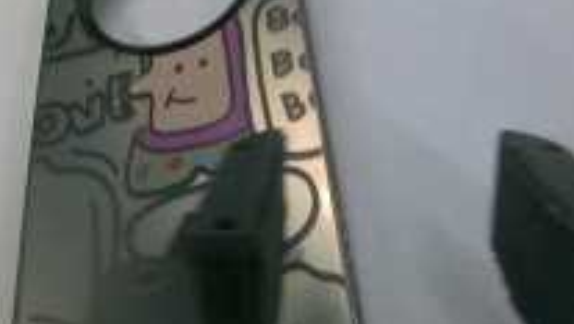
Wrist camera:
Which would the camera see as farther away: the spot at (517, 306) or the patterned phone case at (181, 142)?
The patterned phone case at (181, 142) is further away.
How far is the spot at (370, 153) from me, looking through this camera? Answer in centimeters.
About 15.1 cm from the camera.
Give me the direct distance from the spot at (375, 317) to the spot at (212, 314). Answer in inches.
About 2.6 in.
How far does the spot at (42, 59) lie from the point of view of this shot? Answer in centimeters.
Looks like 18.0 cm.
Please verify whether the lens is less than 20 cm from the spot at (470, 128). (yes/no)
Yes.
